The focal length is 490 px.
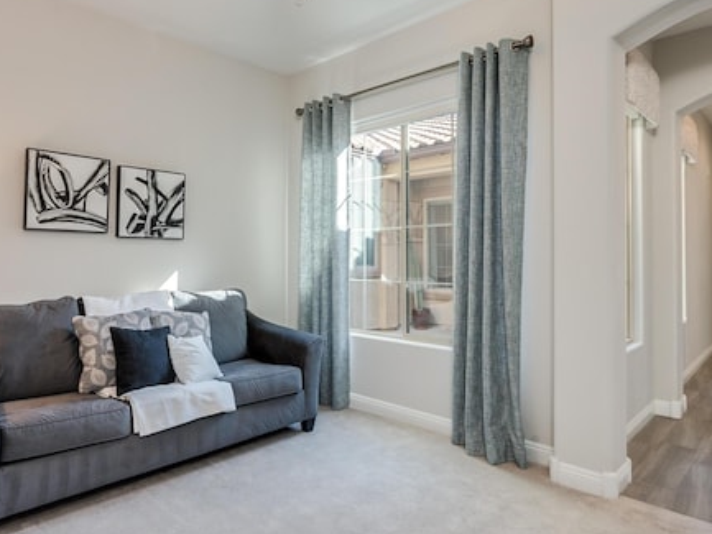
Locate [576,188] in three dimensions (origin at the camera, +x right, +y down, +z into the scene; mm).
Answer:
(1180, -430, 2703)

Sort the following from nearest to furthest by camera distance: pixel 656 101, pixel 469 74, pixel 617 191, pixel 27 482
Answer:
pixel 27 482 < pixel 617 191 < pixel 469 74 < pixel 656 101

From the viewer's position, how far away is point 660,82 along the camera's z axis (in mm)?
4039

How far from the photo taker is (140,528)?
2.23 m

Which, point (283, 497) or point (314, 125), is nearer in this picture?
point (283, 497)

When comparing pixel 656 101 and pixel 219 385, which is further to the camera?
pixel 656 101

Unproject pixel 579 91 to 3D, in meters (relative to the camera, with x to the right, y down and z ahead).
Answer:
(1.19, -0.95, 2.67)

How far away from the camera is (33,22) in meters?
2.98

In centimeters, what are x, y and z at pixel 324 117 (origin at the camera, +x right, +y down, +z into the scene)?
(-27, -126, 406)

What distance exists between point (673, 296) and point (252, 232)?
3.47 metres

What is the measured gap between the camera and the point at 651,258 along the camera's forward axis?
4080 millimetres

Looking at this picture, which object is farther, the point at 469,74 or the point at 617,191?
the point at 469,74

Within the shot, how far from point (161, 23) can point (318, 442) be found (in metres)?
3.18

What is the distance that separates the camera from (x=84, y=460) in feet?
7.77

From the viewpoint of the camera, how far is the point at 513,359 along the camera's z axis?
9.84 ft

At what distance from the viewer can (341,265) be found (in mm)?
3974

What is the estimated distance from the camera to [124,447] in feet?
8.23

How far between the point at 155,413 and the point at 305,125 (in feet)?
8.75

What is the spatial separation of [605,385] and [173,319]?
253cm

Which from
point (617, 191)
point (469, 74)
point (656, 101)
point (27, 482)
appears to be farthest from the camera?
point (656, 101)

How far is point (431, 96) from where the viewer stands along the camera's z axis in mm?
3564

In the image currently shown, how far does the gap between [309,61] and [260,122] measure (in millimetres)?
687

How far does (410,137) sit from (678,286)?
97.0 inches
